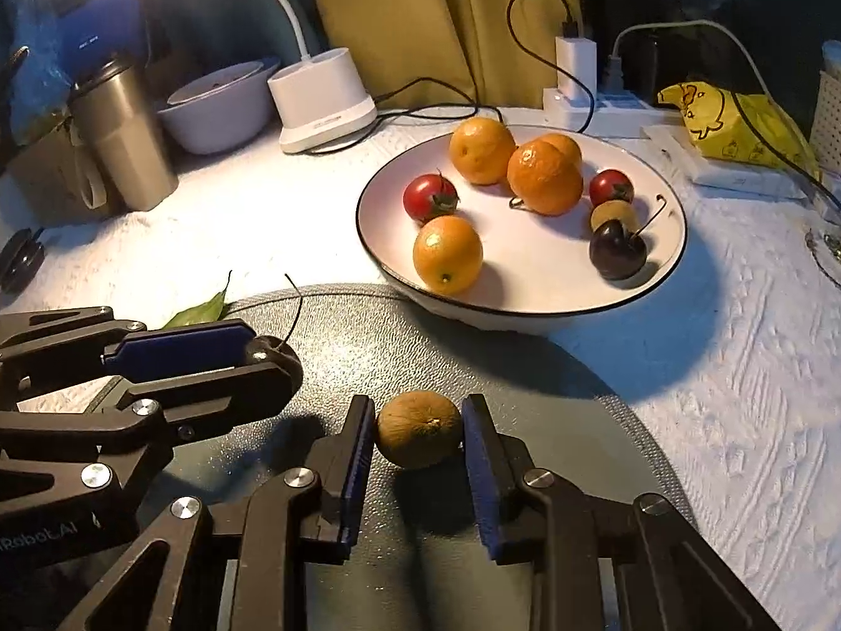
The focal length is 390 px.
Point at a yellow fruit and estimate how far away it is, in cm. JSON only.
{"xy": [447, 255], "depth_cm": 16.3}
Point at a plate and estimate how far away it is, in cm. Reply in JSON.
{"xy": [538, 278], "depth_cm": 18.0}
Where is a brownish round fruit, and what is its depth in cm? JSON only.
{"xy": [420, 427], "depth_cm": 10.9}
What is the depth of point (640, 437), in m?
0.12
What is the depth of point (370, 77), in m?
0.37
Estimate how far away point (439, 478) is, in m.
0.12
